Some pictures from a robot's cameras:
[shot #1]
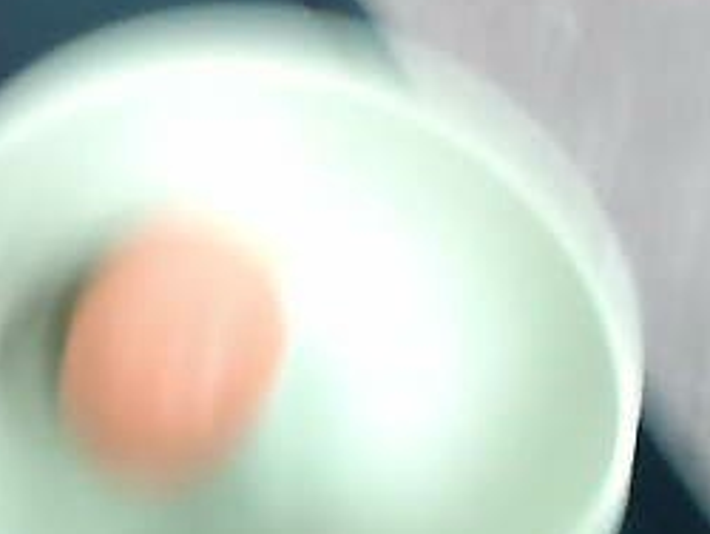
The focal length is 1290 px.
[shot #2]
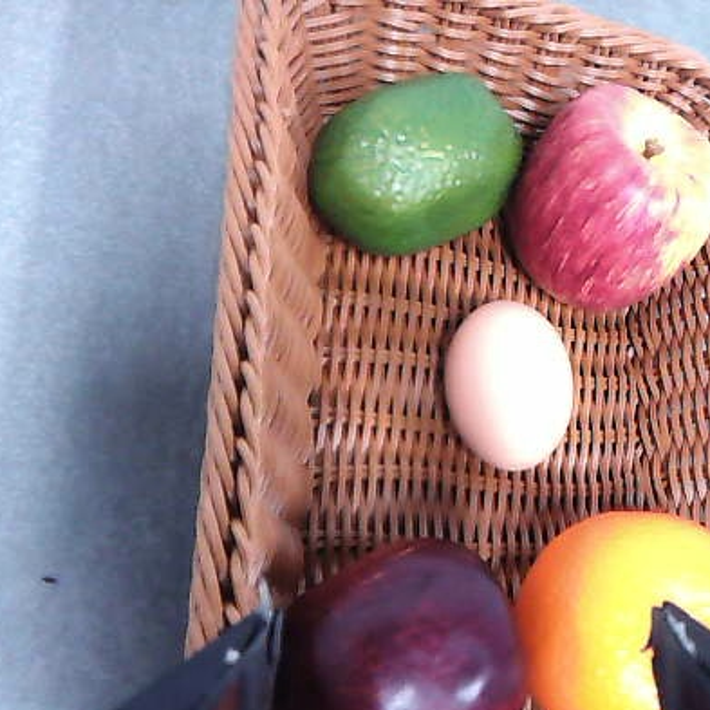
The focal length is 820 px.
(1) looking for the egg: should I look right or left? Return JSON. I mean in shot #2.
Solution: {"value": "right"}
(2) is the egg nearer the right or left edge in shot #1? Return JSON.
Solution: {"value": "left"}
